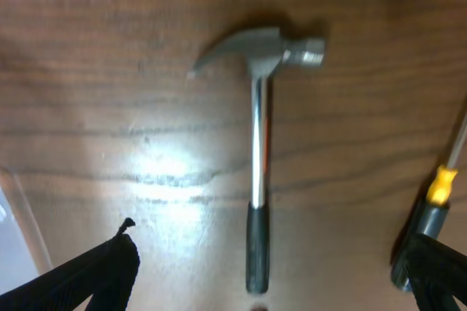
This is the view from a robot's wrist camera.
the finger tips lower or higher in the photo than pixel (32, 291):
higher
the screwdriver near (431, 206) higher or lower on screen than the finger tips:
higher
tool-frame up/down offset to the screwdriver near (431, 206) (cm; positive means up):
-3.3
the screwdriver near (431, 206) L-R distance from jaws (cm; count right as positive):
10.3
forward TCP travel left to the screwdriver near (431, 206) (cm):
7.6
